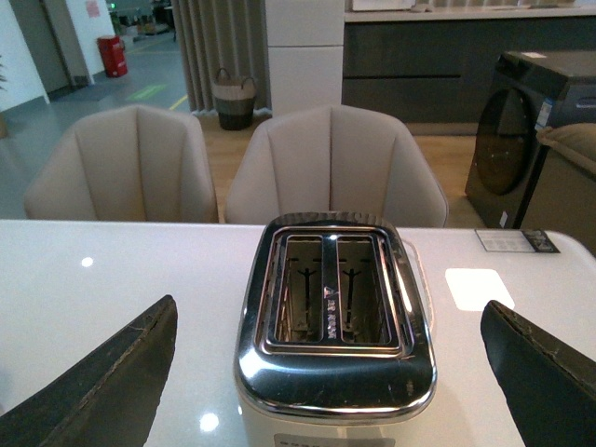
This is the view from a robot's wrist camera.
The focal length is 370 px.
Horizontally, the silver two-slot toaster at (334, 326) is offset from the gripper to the right.
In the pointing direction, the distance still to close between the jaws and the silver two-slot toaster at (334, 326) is 134 millimetres.
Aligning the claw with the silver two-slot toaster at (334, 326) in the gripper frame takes 20 millimetres right and 140 millimetres down.
